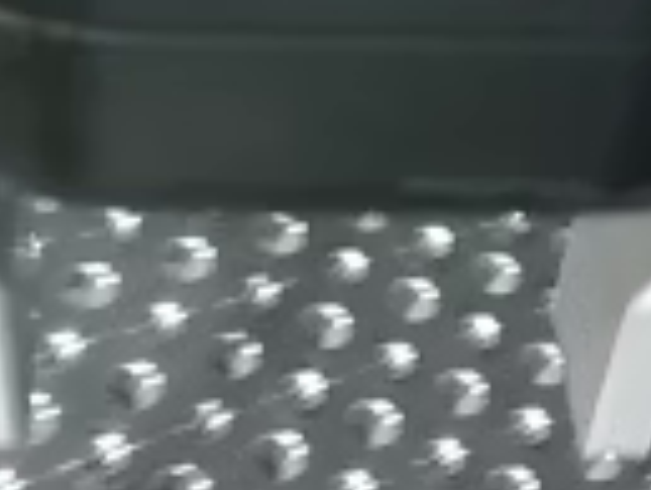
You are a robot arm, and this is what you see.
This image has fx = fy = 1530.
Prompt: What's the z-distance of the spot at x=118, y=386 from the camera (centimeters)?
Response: ~25.9 cm

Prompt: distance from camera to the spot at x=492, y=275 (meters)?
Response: ~0.295 m

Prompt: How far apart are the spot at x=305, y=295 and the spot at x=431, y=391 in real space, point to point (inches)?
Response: ~1.1 in

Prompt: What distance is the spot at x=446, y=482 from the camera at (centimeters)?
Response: ~27.4 cm

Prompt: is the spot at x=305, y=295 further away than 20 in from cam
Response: no

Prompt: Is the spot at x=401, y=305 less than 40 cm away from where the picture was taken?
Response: yes

